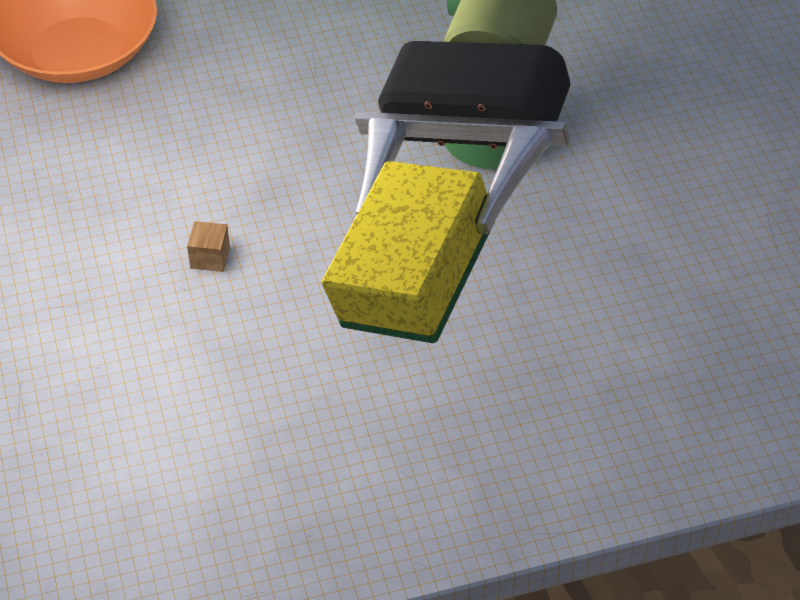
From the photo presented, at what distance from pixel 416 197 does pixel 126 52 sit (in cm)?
48.7

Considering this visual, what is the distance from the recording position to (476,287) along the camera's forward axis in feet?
4.266

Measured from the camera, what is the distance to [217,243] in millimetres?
1296

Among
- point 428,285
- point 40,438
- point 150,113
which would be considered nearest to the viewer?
point 428,285

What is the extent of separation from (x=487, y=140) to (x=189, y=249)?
0.324 meters

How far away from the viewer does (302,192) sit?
1.363m

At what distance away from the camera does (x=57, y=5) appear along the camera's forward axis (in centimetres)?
148.5

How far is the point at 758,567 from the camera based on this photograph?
191.8 cm

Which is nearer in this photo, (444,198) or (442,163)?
(444,198)

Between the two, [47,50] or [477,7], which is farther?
[47,50]

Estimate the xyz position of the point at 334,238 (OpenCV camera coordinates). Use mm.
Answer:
(-49, -46, 1332)

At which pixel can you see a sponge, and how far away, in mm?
(408, 252), 976 mm

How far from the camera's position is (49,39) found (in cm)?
147.1

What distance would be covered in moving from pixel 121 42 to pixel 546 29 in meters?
0.493

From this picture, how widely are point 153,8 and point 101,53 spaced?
0.059 metres

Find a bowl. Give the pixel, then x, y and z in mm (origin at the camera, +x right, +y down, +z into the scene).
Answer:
[73,36], at (-271, -219, 1473)

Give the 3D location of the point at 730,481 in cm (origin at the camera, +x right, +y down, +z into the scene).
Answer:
(22.2, 12.2, 118.9)

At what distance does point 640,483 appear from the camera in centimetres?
118.9

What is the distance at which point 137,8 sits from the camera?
1468mm
